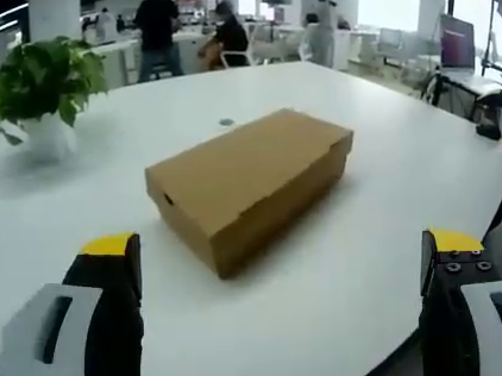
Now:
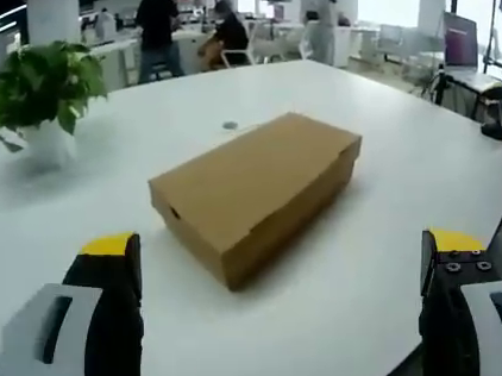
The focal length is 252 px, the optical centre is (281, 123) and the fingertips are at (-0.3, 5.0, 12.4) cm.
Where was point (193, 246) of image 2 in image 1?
[185, 234]
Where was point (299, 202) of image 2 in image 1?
[290, 191]
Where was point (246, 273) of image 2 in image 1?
[237, 259]
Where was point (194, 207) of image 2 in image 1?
[187, 194]
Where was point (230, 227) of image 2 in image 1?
[220, 213]
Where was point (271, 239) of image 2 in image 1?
[262, 227]
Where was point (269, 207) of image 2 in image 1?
[259, 193]
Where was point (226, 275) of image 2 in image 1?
[216, 261]
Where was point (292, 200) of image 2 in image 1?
[282, 187]
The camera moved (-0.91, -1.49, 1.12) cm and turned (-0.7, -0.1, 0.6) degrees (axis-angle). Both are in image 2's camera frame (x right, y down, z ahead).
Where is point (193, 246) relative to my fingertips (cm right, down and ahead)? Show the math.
Match in image 1: (185, 234)
Lens distortion: too large to triangulate
Depth by eye ~ 25.8 cm
Right of the camera ~ -10.4 cm
Down from the camera ~ 14.5 cm
From the fingertips = (right, down, depth) - fingertips = (-10.4, 14.5, 25.8) - (-0.3, 5.0, 12.4) = (-10.1, 9.5, 13.4) cm
Between the fingers? no
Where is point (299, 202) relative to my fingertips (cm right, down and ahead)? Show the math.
Match in image 1: (290, 191)
Lens distortion: too large to triangulate
Depth by eye ~ 29.4 cm
Right of the camera ~ 2.1 cm
Down from the camera ~ 9.5 cm
From the fingertips = (right, down, depth) - fingertips = (2.1, 9.5, 29.4) - (-0.3, 5.0, 12.4) = (2.4, 4.5, 17.0) cm
Between the fingers? no
